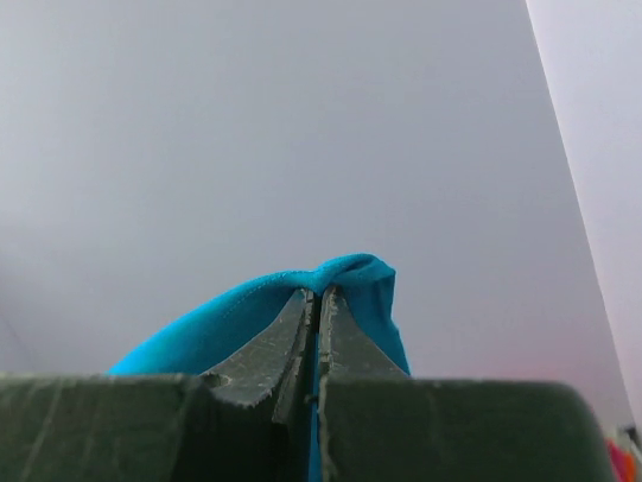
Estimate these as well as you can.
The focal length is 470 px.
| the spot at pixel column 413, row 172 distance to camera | 31.7in. |
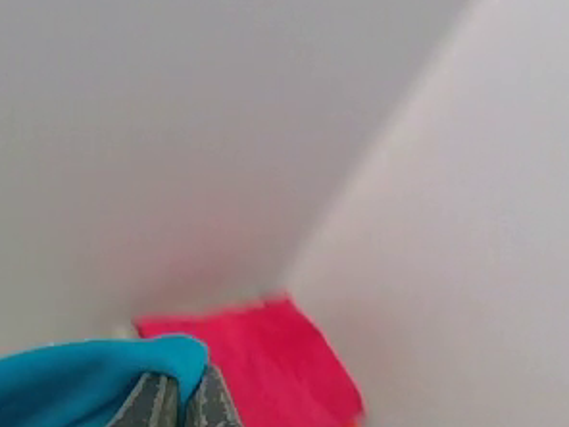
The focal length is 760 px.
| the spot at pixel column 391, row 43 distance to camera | 30.7in. |
